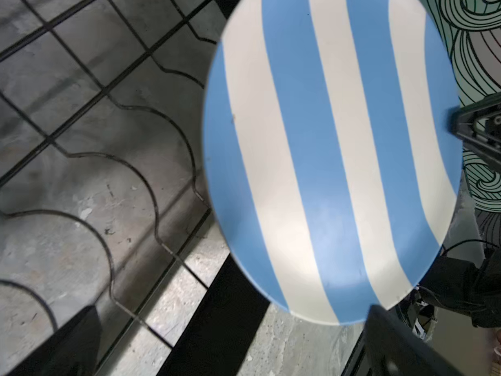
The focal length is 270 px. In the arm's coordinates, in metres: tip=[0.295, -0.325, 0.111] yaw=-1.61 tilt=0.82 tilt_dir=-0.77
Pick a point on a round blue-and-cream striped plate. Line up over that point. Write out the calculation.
Round blue-and-cream striped plate: at (329, 137)
Spot straight below the gripper: (145, 258)
Error right in the image ≈ 0.074 m
Error up in the image ≈ 0.066 m
Image right, in the arm's axes = (cos(yaw), sin(yaw)) = (cos(-1.61), sin(-1.61)) = (-0.039, -0.999)
Image up, in the arm's axes = (-sin(yaw), cos(yaw)) = (0.999, -0.039)
Move = error right × image right + error up × image up = 0.074 × (-0.039, -0.999) + 0.066 × (0.999, -0.039) = (0.063, -0.076) m
Goal = tip + move = (0.295, -0.325) + (0.063, -0.076) = (0.358, -0.401) m
Length of the move = √(0.063² + (-0.076)²) = 0.099 m
Lined up already (within 0.02 m)? 0.099 ≥ 0.02, so no
